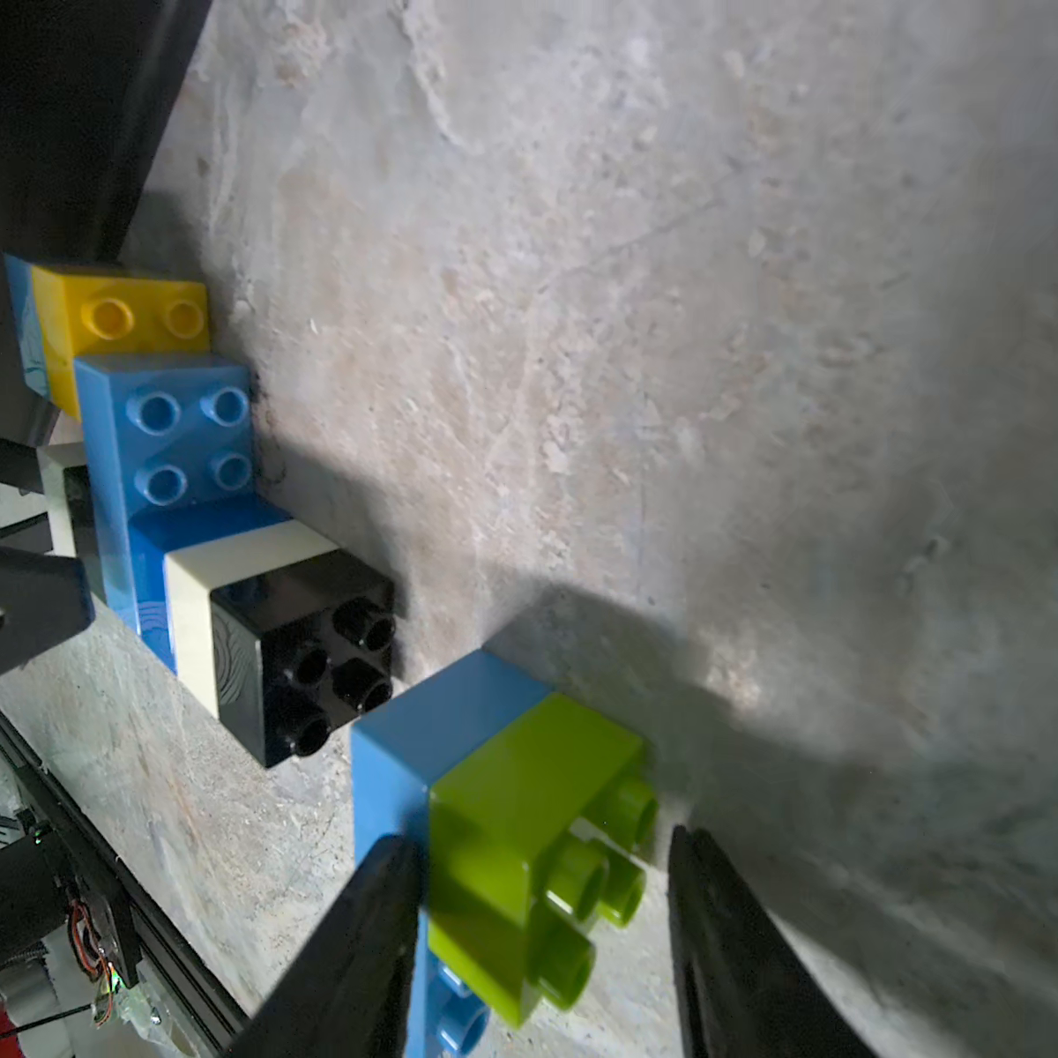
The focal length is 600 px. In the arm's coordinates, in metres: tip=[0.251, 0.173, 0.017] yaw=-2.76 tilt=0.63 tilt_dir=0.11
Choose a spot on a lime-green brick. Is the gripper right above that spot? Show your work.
Lime-green brick: at (520, 825)
Where the gripper would land: (536, 861)
Error right in the picture ~ 0.002 m
Error up in the picture ~ 0.014 m
Picture right, in the arm's axes = (cos(yaw), sin(yaw)) = (cos(-2.76), sin(-2.76)) = (-0.928, -0.372)
Picture up, in the arm's axes = (-sin(yaw), cos(yaw)) = (0.372, -0.928)
Move = error right * picture right + error up * picture up = 0.002 * (-0.928, -0.372) + 0.014 * (0.372, -0.928) = (0.003, -0.014) m
Goal = tip + move = (0.251, 0.173) + (0.003, -0.014) = (0.254, 0.159) m
Length of the move = sqrt(0.003**2 + (-0.014)**2) = 0.014 m
Lined up (within 0.02 m)? 0.014 < 0.02, so yes
